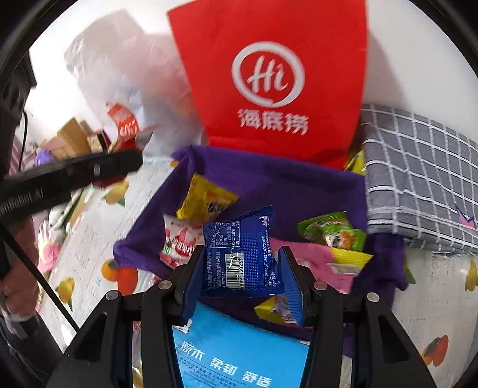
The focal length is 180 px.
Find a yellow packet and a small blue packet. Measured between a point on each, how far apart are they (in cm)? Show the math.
Yellow packet: pixel (206, 200), depth ≈ 21.5 cm
Small blue packet: pixel (241, 266), depth ≈ 10.8 cm
Offset across the image ≈ 5.9 cm
Depth offset = 21.5 - 10.8 = 10.7 cm
Distance = sqrt(offset across the image^2 + depth offset^2) = sqrt(5.9^2 + 10.7^2) = 12.2 cm
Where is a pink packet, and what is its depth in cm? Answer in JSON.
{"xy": [317, 258], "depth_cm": 13.8}
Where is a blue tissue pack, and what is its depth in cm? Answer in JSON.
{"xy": [220, 350], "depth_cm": 11.0}
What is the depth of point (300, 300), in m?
0.07
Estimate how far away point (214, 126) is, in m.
0.27
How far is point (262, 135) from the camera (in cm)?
25.2
